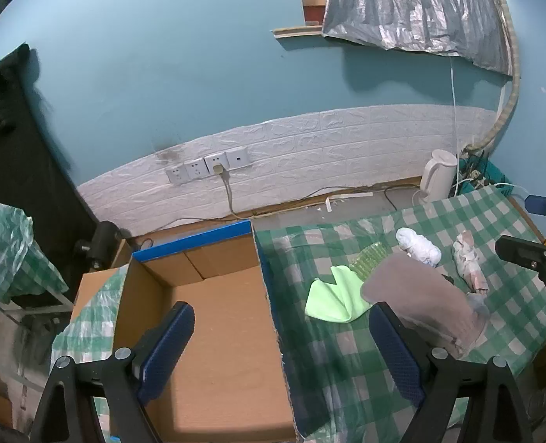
distance camera the spot at <415, 310>
[A] 10.8 inches
[B] 21.6 inches
=> A
Could you estimate how far the spot at <284, 287> is from the camera?
[A] 6.9 inches
[B] 15.0 inches
=> B
How far does the camera sit from the spot at <87, 286>?
[A] 129.5 inches
[B] 66.6 inches
[C] 17.7 inches
[D] 34.3 inches
=> C
Tell me the distance between the camera and the spot at <363, 143>.
[A] 53.8 inches
[B] 34.7 inches
=> B
What's the depth to the spot at <333, 205>?
[A] 19.6 inches
[B] 40.8 inches
=> B
